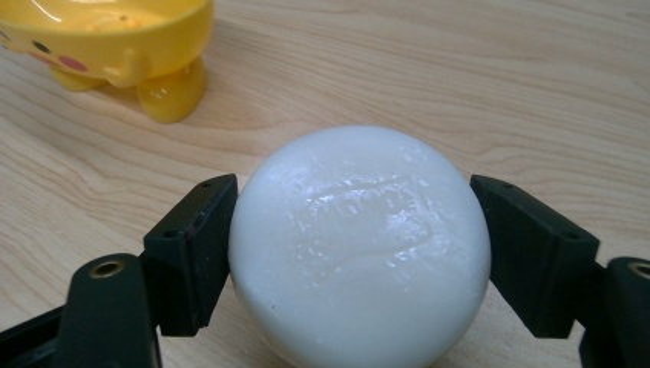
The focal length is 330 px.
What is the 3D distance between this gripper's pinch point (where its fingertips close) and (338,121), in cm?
6.7

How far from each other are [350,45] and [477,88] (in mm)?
76

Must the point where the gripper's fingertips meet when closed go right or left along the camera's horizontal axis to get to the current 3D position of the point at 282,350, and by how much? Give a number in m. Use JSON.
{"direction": "left", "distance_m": 0.018}

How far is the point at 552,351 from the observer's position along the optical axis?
11.5 centimetres

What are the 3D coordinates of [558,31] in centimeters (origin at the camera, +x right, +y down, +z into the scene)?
(14.1, -9.1, 19.8)

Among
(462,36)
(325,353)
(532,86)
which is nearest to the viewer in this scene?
(325,353)

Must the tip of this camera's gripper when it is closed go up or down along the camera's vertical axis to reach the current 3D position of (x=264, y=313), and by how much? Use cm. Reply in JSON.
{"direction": "down", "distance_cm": 2.2}

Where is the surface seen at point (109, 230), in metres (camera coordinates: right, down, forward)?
(-0.092, 0.020, 0.142)

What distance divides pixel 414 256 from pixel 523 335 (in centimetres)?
7.8

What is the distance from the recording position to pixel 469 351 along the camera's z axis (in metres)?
0.12

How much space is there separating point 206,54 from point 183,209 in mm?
149

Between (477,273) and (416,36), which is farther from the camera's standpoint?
(416,36)

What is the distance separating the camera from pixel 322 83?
0.595 ft

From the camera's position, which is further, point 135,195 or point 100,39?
point 135,195

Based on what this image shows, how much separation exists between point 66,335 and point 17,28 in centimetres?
13.3

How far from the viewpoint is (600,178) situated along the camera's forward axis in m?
0.15

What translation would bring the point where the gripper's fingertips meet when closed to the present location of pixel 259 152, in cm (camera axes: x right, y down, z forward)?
(-4.0, -2.2, 4.8)

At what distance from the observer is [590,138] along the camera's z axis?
0.523ft

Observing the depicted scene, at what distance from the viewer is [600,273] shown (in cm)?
6.5

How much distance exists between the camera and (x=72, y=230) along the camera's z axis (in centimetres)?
14.3

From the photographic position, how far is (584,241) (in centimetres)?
6.5

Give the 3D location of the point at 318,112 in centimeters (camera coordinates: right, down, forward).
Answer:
(-0.3, -3.6, 17.1)

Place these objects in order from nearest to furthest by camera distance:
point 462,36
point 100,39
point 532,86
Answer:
point 100,39 < point 532,86 < point 462,36

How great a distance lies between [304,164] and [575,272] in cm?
6.2

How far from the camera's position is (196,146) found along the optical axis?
0.16 meters

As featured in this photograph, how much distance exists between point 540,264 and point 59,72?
22.7 cm

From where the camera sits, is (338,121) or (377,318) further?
(338,121)
